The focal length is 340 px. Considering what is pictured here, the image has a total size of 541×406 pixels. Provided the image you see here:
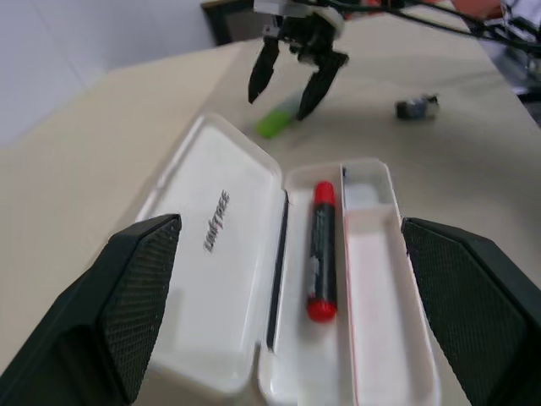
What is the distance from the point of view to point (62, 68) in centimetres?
76.5

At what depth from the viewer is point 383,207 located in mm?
232

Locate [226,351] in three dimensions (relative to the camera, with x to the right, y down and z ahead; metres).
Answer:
(-0.020, 0.070, 0.157)

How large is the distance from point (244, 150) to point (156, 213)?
0.109 metres

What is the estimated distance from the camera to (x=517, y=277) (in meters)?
0.064

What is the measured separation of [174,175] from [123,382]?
0.455ft

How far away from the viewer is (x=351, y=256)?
218 millimetres

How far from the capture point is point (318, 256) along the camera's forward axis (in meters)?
0.203

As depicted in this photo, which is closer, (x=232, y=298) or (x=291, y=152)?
(x=232, y=298)

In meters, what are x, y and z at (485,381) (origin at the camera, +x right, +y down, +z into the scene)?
(0.043, 0.035, 0.065)

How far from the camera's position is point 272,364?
17.6 cm

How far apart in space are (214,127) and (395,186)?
0.145 meters

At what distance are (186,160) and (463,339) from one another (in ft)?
0.563

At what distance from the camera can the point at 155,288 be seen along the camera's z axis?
0.082 metres

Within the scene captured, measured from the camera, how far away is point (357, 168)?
0.274 meters

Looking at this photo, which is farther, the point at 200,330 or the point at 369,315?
the point at 369,315

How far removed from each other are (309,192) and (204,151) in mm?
100

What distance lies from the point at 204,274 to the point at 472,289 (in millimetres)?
129

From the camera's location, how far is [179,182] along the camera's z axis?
191mm

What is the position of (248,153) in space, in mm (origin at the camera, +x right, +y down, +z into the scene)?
(-16, -40, 262)

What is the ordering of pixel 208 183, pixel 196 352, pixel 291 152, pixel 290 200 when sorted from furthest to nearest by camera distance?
1. pixel 291 152
2. pixel 290 200
3. pixel 208 183
4. pixel 196 352

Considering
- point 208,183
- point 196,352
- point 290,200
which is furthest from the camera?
point 290,200
